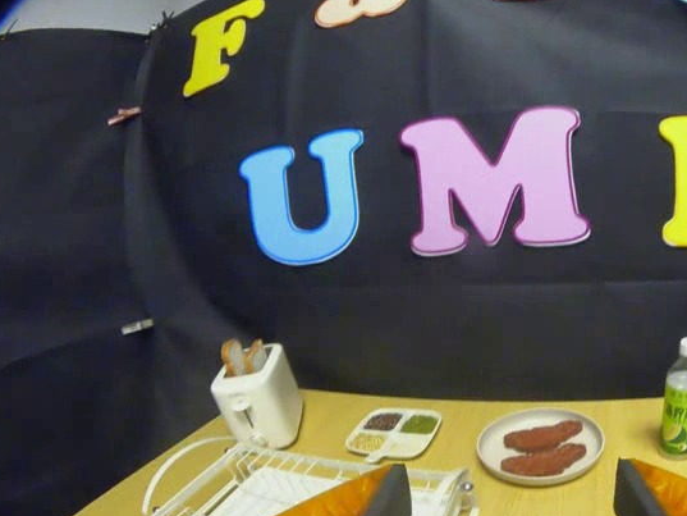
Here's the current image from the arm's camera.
Q1. distance from camera to point [663, 94]? No need to be exact.
A1. 56 cm.

Q2. distance from camera to point [595, 300]? No need to be exact.
A2. 67 cm.

Q3. distance from camera to point [274, 401]? No need to be exact.
A3. 69 cm.

Q4. distance from camera to point [284, 443]? No need to be exact.
A4. 70 cm.

Q5. distance from camera to point [490, 483]? No need to be exact.
A5. 48 cm.

Q6. distance from camera to point [674, 158]? No need to be exact.
A6. 57 cm.

